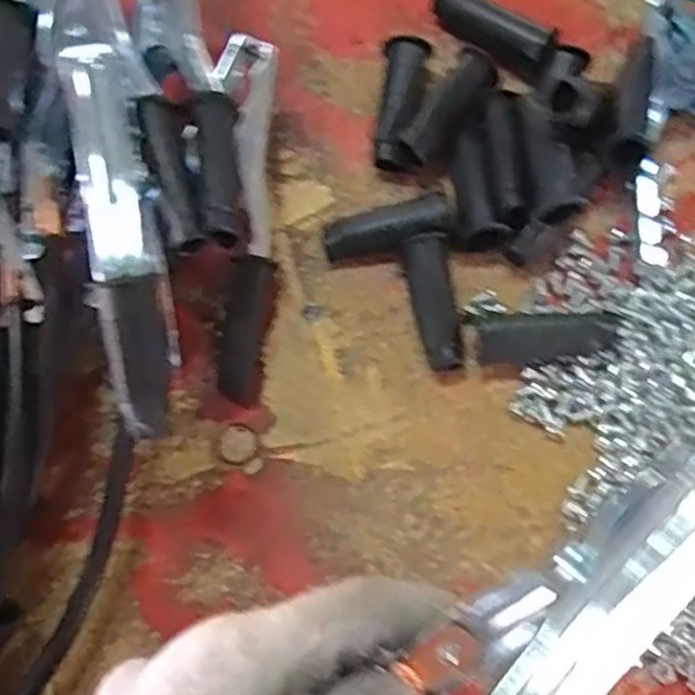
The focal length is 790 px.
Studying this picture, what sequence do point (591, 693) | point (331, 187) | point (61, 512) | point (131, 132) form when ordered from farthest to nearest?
point (331, 187)
point (61, 512)
point (131, 132)
point (591, 693)

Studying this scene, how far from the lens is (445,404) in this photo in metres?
0.359

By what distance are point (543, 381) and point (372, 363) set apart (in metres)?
0.078

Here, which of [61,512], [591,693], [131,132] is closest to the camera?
[591,693]

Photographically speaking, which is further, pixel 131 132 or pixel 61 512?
pixel 61 512

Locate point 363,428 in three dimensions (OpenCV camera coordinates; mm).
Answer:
(7, 38, 357)

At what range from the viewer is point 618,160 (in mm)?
358

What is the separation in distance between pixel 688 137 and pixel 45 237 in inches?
11.88

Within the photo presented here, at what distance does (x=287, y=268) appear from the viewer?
378mm

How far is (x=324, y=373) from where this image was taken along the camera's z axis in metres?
0.364

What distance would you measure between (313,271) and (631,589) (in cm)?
23.9

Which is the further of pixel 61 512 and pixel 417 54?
pixel 417 54

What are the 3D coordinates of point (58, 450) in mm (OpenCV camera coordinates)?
(-130, 47, 353)

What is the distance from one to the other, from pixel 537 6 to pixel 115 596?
353mm

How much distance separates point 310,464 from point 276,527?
3.2 cm

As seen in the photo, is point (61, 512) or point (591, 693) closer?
point (591, 693)

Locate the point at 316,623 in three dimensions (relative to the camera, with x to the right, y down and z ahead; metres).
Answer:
(-0.009, 0.079, 0.219)

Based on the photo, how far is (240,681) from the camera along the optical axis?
20.9 centimetres

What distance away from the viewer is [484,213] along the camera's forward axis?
362 mm

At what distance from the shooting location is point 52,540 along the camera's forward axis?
0.347 metres

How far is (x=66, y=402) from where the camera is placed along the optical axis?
1.147 feet

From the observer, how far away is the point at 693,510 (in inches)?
6.64

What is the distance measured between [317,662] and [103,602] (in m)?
0.161
